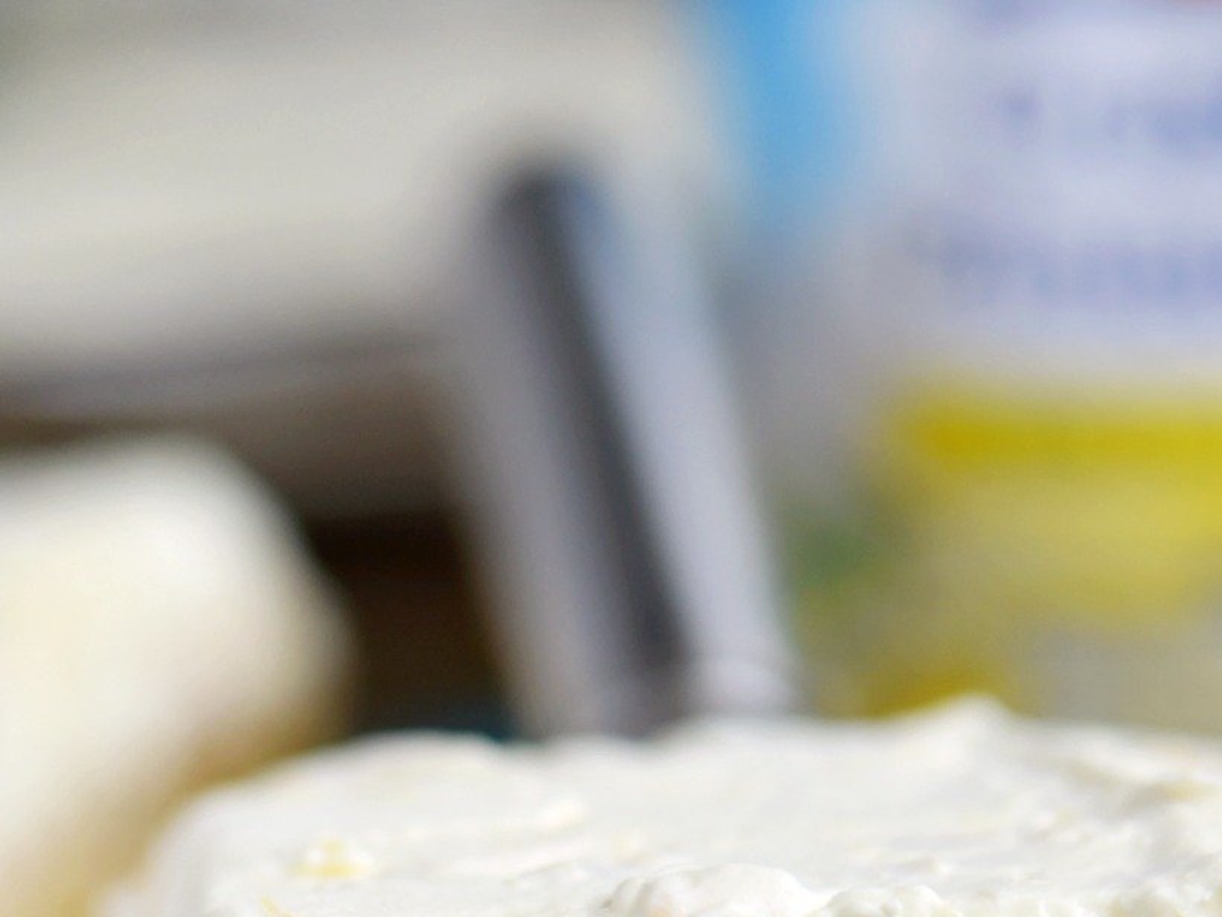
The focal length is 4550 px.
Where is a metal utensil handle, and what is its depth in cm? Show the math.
Pixel: (612, 471)
Edge pixels: (545, 167), (666, 721)
Apparent size = √((666 − 545)² + (721 − 167)²) = 567 px
Physical size ≈ 5.0 cm
Distance = focal length × physical size ÷ apparent size = 4550 × 5.0 ÷ 567 = 40.1 cm
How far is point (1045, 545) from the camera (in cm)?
42.0
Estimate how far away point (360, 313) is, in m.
0.539
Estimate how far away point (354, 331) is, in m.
0.534
